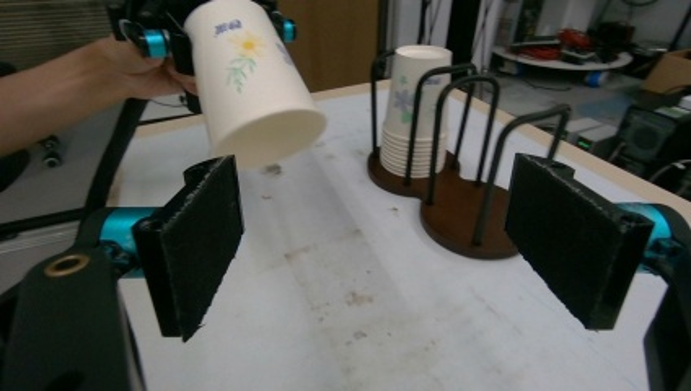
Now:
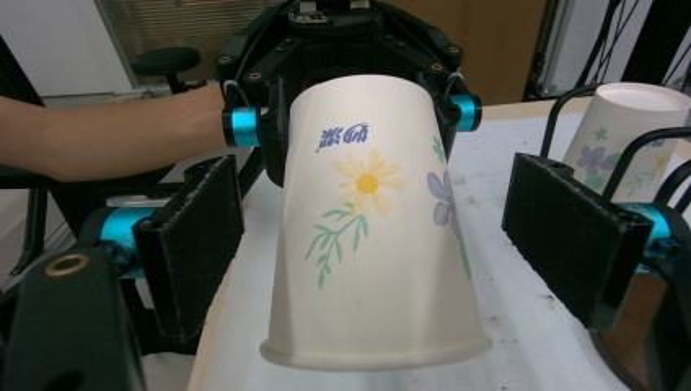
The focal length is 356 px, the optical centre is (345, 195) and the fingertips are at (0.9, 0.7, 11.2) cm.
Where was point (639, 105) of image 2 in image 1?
[420, 56]
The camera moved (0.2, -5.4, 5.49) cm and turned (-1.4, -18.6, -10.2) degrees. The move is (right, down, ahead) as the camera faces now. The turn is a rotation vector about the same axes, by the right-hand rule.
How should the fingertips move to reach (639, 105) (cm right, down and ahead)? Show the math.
In image 1: (420, 56)
Lens distortion: small
Corrected for the turn = (420, 56) rotated by (1.4, 18.6, 10.2) degrees = (586, 54)
Disparity in x = 586 - 639 = -53 px
Pixels from centre = 586 - 345 = 241 px
Depth = (focal length * move right - pixels from centre * move ahead) / disparity = (356 * 0.2 - 241 * 5.49) / (-53) = (71.2 - 1323.09) / (-53) = -1251.89 / (-53) = 23.6 cm
Right of the camera ~ 19.8 cm
Down from the camera ~ -6.1 cm
Offset = (right, down, depth) - fingertips = (19.8, -6.1, 23.6) - (0.9, 0.7, 11.2) = (18.9, -6.8, 12.4) cm
Would the fingertips close on that exact spot? no
